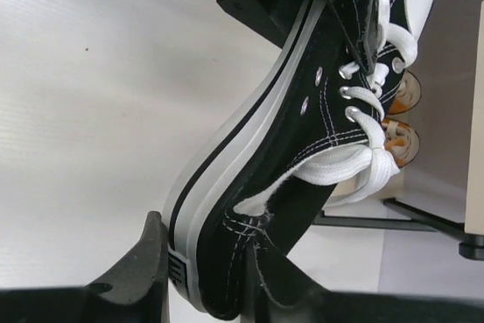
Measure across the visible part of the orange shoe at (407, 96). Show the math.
Real size: about 6.2 cm
Edges: (400, 114), (415, 78)
Size in the image = sqrt((415 - 400)^2 + (114 - 78)^2) = 39 px
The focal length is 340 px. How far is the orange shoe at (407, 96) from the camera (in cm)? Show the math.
Distance = focal length * real size / size in the image = 340 * 6.2 / 39 = 54.1 cm
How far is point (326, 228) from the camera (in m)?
0.548
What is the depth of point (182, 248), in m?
0.119
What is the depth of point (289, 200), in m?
0.145
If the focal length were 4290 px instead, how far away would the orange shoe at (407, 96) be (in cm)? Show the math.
Distance = focal length * real size / size in the image = 4290 * 6.2 / 39 = 682.0 cm
